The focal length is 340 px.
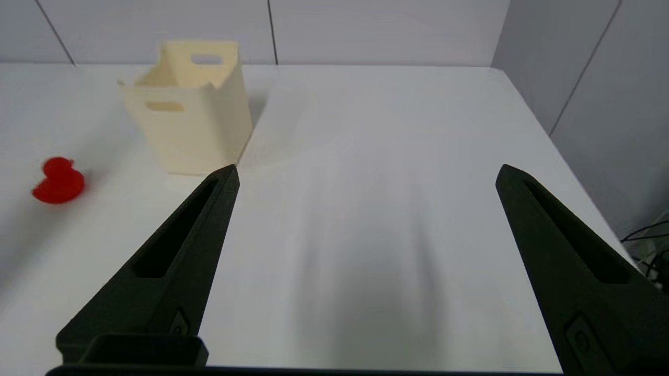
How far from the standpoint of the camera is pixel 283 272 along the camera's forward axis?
0.312 m

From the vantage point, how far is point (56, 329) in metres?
0.272

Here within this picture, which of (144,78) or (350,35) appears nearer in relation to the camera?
(144,78)

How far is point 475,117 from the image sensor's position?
518 mm

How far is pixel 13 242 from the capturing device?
0.341 metres

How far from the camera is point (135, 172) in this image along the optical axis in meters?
0.426

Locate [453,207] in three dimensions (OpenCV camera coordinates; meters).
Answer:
(0.132, 0.019, 0.374)

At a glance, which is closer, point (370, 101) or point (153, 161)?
point (153, 161)

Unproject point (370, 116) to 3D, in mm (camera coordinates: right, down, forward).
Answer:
(54, -115, 523)

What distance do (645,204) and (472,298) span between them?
3.856 ft

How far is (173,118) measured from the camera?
33.7 centimetres

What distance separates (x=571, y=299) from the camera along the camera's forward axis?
8.3 cm

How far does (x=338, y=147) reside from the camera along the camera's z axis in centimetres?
46.1

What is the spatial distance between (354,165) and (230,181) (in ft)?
1.050

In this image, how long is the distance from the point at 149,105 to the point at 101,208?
0.444 feet

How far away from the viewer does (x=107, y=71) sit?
2.184ft

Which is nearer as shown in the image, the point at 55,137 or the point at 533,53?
the point at 55,137

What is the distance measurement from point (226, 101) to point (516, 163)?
0.364m

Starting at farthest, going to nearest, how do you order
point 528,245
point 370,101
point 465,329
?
point 370,101, point 465,329, point 528,245

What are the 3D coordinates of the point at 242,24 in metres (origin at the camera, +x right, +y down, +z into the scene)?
(-0.166, -0.298, 0.605)

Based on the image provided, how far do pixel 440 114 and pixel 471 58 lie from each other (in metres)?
0.189

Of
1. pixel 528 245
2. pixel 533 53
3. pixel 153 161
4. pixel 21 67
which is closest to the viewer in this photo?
pixel 528 245

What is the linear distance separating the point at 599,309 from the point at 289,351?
230 millimetres
